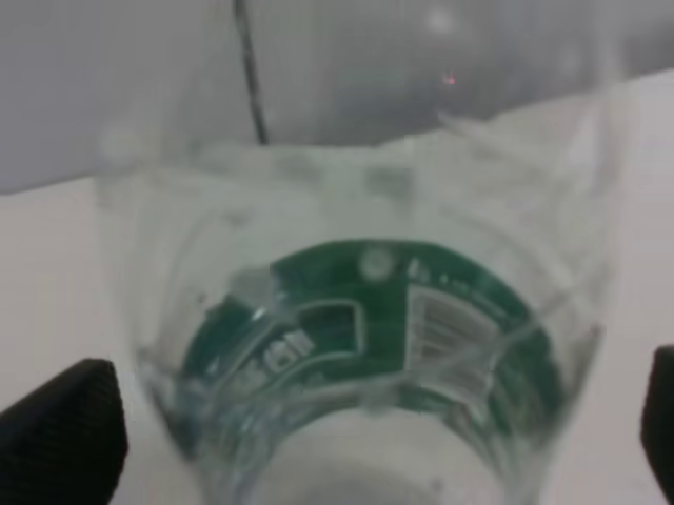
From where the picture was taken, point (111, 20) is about 273 millimeters away.
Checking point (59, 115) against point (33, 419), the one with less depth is point (33, 419).
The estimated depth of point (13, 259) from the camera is 212 millimeters.
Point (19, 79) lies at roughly 273 millimeters from the camera.
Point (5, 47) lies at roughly 264 millimeters from the camera.
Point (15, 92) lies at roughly 275 millimeters from the camera.
